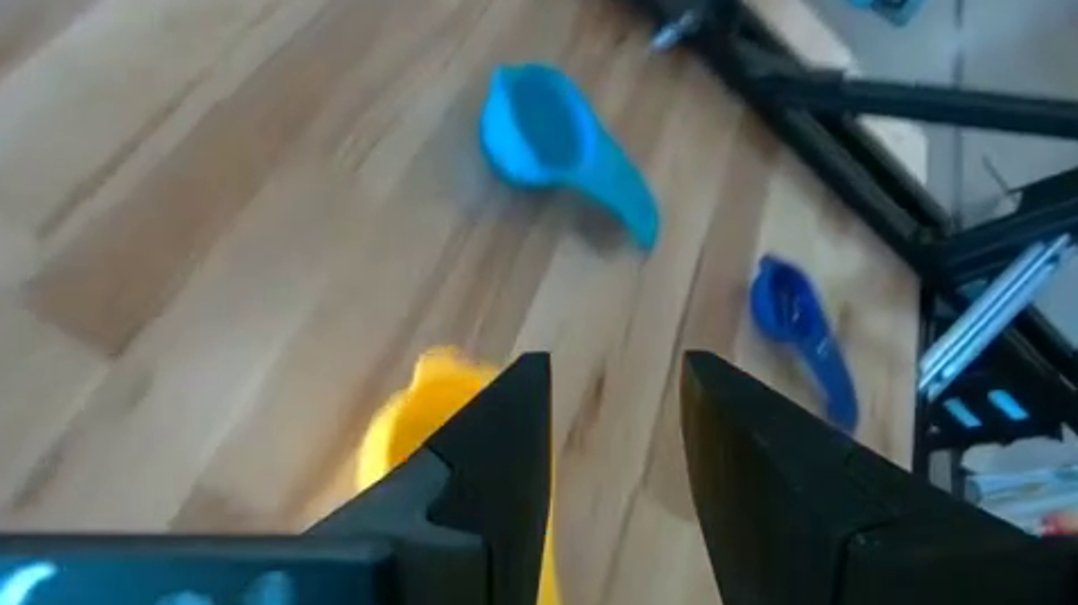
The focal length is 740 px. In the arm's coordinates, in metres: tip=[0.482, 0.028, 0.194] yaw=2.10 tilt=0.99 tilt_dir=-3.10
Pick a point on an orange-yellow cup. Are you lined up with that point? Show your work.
Orange-yellow cup: pixel (422, 399)
Going straight down, the gripper lands at: (253, 531)
Offset right in the picture ≈ 0.047 m
Offset up in the picture ≈ 0.048 m
Picture right, in the arm's axes = (cos(yaw), sin(yaw)) = (cos(2.10), sin(2.10)) = (-0.505, 0.863)
Picture up, in the arm's axes = (-sin(yaw), cos(yaw)) = (-0.863, -0.505)
Move = offset right · picture right + offset up · picture up = 0.047 · (-0.505, 0.863) + 0.048 · (-0.863, -0.505) = (-0.065, 0.016) m
New position = tip + move = (0.482, 0.028) + (-0.065, 0.016) = (0.417, 0.044) m
Length of the move = √((-0.065)² + 0.016²) = 0.067 m
Lined up (within 0.02 m)? 0.067 ≥ 0.02, so no
